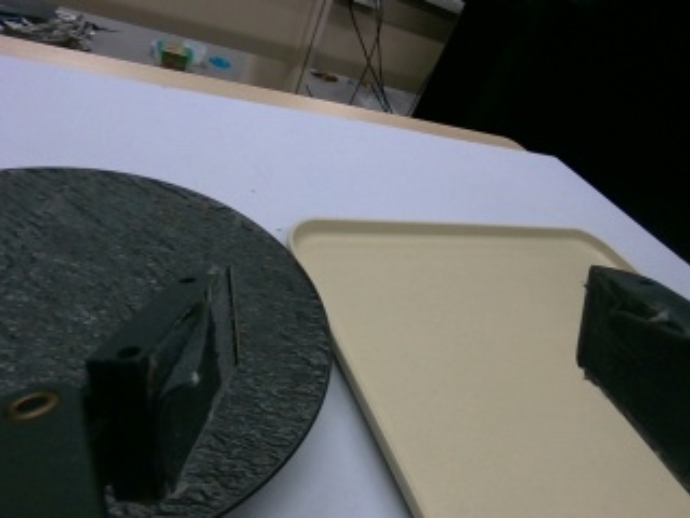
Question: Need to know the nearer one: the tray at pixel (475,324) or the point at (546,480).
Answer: The point at (546,480) sits closer.

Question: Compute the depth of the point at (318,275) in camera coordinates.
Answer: Its depth is about 307 millimetres.

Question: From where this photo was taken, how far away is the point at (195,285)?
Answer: It's about 85 millimetres away.

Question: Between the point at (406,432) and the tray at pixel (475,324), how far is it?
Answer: Around 119 millimetres.

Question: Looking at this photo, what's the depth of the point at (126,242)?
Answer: Approximately 252 millimetres.

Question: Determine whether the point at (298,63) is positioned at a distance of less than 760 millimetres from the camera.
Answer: No

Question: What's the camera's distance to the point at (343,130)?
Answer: The camera is 518 millimetres from the point at (343,130).

